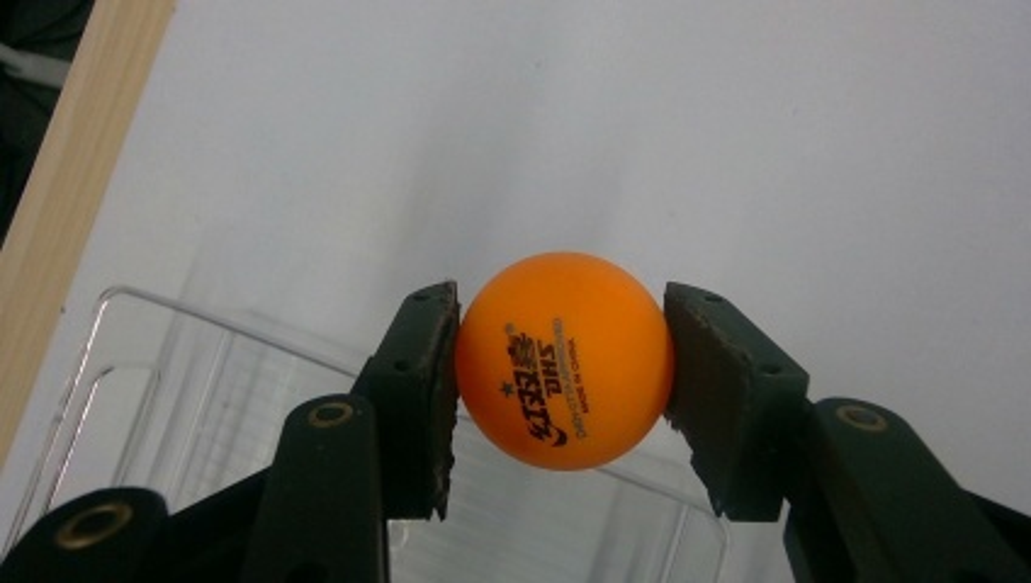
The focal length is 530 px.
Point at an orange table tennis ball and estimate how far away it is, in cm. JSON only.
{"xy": [562, 348], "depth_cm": 7.5}
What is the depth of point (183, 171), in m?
0.329
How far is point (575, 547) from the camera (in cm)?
24.1
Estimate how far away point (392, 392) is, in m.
0.071
